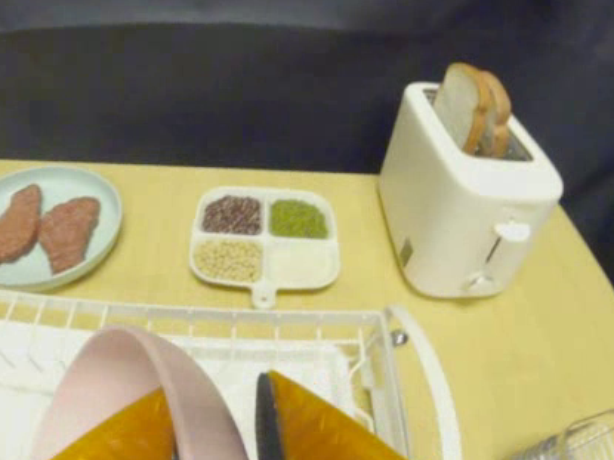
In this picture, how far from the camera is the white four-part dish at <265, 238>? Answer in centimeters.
51.8 cm
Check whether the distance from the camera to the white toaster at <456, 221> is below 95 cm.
yep
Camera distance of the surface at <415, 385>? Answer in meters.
0.401 m
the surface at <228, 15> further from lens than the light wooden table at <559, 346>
yep
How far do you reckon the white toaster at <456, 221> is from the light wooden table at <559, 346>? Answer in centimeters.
21.4 cm
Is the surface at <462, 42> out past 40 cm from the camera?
yep
